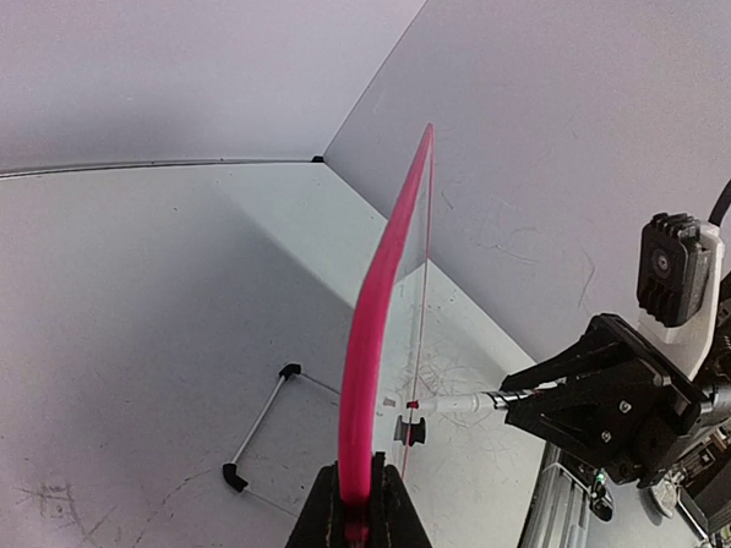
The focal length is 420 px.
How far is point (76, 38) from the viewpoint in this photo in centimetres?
34.9

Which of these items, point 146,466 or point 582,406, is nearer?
point 582,406

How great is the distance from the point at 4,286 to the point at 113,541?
0.809 ft

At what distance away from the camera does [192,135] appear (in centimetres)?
62.1

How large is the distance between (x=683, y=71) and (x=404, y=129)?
1.962 ft

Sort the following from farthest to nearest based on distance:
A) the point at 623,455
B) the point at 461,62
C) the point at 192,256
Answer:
the point at 461,62 → the point at 192,256 → the point at 623,455

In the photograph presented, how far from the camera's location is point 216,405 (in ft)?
1.145

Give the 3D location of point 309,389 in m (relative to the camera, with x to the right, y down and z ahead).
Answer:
(-0.059, 0.123, 0.428)

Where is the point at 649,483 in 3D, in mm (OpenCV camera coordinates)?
(163, 121, 180)

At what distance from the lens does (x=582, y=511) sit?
0.482 metres

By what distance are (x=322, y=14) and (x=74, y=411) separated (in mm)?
675

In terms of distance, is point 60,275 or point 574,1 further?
point 574,1

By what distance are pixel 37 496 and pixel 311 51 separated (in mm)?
740

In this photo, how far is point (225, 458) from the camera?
0.315 meters

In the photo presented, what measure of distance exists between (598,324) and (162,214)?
1.632 feet

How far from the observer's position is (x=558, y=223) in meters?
0.742

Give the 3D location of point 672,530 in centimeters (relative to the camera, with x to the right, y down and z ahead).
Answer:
(62.8, 52.6, 57.8)

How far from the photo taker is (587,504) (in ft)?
1.642

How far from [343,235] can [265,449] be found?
0.450m

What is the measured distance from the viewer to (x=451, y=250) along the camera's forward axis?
85.9cm

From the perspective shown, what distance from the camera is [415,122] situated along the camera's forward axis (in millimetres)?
852

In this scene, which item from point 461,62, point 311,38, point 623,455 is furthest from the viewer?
point 461,62

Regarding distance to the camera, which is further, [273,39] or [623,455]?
[273,39]
